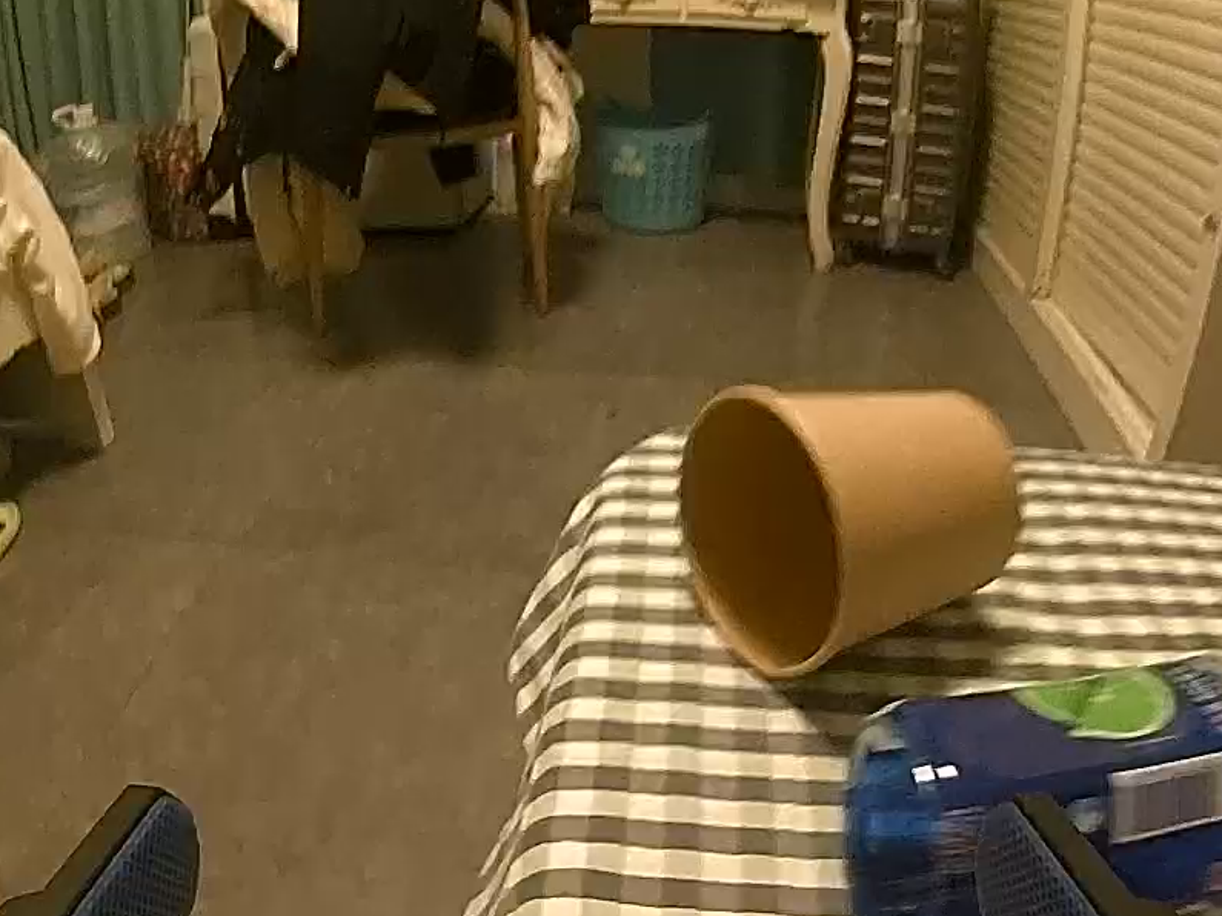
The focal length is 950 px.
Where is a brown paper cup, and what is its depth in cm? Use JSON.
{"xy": [907, 534], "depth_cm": 25.9}
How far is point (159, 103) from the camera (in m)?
2.666
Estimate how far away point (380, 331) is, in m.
1.828
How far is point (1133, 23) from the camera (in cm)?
121.4
